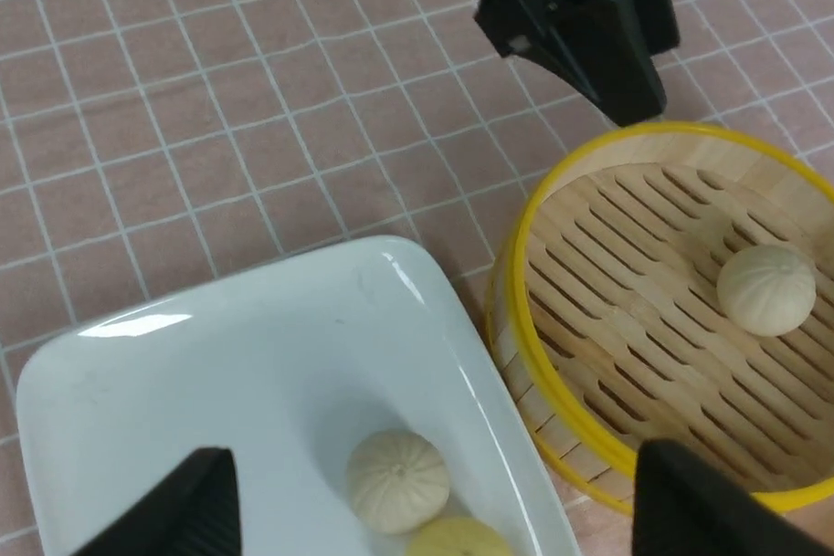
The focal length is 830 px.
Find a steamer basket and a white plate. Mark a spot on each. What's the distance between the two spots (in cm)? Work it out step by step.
Steamer basket: at (529, 348), depth ≈ 41.8 cm
White plate: at (211, 376), depth ≈ 45.0 cm
Offset in the image plane ≈ 16.9 cm
Depth offset = 45.0 − 41.8 = 3.2 cm
Straight-line distance = √(offset in the image plane² + depth offset²) = √(16.9² + 3.2²) = 17.2 cm
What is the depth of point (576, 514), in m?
0.447
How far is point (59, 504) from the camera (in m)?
0.408
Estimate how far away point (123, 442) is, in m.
0.429
